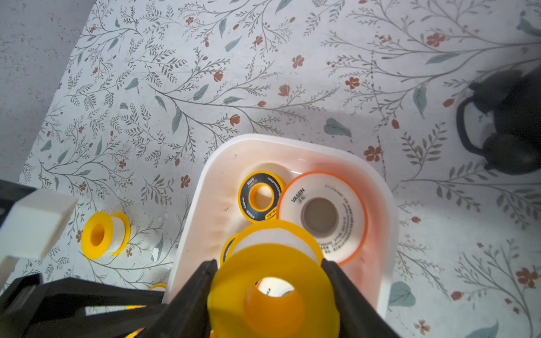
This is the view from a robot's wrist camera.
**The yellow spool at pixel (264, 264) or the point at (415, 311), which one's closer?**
The yellow spool at pixel (264, 264).

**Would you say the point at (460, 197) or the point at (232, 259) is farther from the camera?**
The point at (460, 197).

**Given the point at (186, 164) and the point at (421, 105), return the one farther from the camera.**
The point at (186, 164).

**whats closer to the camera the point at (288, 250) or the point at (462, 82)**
The point at (288, 250).

